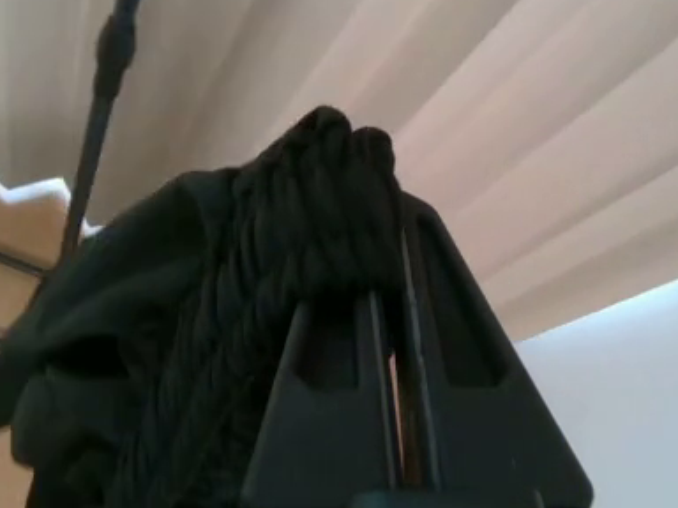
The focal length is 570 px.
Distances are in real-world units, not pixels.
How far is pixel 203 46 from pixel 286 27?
143mm

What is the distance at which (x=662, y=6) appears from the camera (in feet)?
1.901

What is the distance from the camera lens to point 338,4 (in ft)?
2.184

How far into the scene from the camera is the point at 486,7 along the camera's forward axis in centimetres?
62.4

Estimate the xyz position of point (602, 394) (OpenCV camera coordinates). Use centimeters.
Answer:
(48.1, 25.5, 105.1)

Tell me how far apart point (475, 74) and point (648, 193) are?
326 millimetres

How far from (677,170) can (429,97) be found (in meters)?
0.348

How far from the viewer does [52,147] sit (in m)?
1.107

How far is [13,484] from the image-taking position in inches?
38.93

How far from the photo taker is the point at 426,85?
0.726 meters

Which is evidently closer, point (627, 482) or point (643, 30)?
point (643, 30)

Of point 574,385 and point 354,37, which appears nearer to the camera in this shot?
point 354,37

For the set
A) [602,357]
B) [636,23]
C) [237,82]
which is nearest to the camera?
[636,23]

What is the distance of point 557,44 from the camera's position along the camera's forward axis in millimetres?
638

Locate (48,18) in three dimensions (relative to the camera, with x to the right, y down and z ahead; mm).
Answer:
(-426, -346, 821)

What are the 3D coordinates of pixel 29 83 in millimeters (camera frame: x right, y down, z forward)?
(-520, -287, 944)

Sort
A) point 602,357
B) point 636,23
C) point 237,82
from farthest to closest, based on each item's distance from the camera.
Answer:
point 602,357 → point 237,82 → point 636,23

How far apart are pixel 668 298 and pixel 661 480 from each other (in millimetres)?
318

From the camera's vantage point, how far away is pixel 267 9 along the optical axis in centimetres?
70.7

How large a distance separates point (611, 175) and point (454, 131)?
0.752 ft

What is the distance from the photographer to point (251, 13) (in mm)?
718

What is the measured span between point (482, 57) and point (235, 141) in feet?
1.386

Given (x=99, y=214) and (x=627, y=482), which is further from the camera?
(x=99, y=214)
